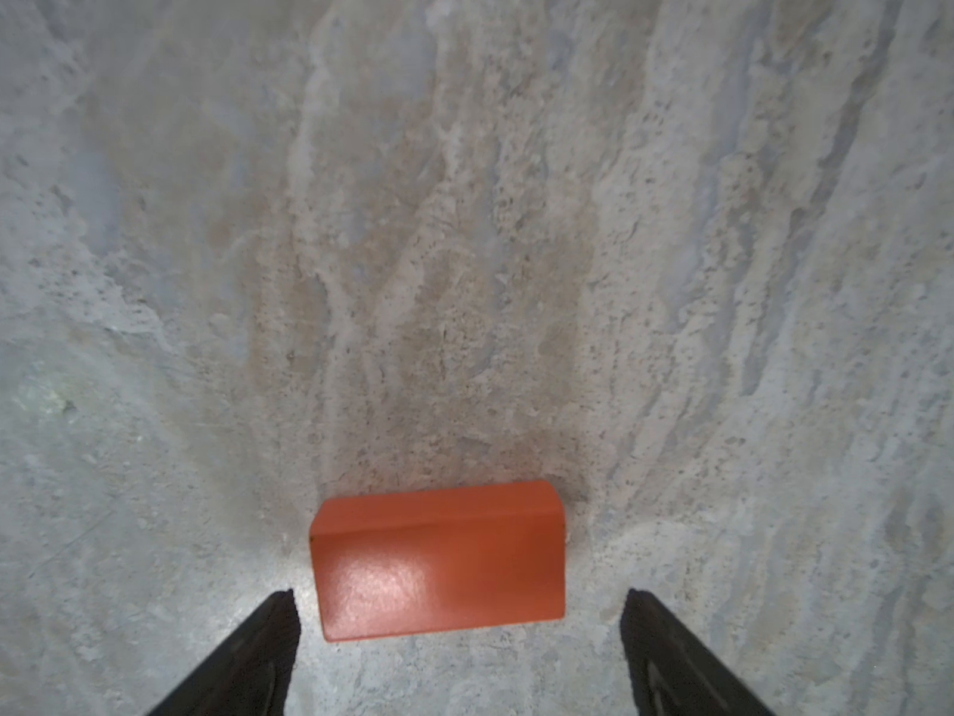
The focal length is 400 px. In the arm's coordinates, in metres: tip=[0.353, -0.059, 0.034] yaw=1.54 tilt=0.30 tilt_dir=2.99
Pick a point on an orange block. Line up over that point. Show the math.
Orange block: pixel (436, 560)
Spot straight below the gripper: (451, 606)
Offset right in the image ≈ -0.003 m
Offset up in the image ≈ 0.012 m
Image right, in the arm's axes = (cos(yaw), sin(yaw)) = (cos(1.54), sin(1.54)) = (0.031, 1.000)
Image up, in the arm's axes = (-sin(yaw), cos(yaw)) = (-1.000, 0.031)
Move = offset right * image right + offset up * image up = -0.003 * (0.031, 1.000) + 0.012 * (-1.000, 0.031) = (-0.012, -0.003) m
Target = tip + move = (0.353, -0.059) + (-0.012, -0.003) = (0.341, -0.062) m
Length of the move = sqrt((-0.012)^2 + (-0.003)^2) = 0.012 m
Lined up before the move (within 0.02 m)? 0.012 < 0.02, so yes
